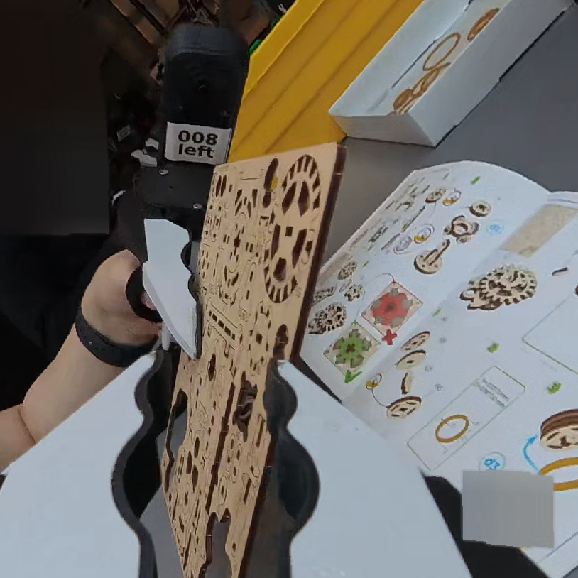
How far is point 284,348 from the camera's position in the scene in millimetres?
169

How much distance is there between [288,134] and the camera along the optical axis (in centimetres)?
60.5

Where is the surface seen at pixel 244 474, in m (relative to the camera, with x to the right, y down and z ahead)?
(-0.016, 0.064, 0.184)

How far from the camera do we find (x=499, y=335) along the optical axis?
0.256 metres

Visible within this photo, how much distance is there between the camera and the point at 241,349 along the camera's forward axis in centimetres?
21.1

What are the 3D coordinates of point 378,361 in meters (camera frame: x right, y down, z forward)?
(0.045, 0.042, 0.308)

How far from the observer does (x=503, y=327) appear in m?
0.258

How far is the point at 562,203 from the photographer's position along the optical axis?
11.44 inches

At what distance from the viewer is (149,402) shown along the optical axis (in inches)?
4.36

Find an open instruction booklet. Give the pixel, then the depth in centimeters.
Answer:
[576, 317], 23.6 centimeters

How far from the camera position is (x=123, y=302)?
1.274ft

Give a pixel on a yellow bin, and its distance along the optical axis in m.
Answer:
(353, 23), 0.594 m
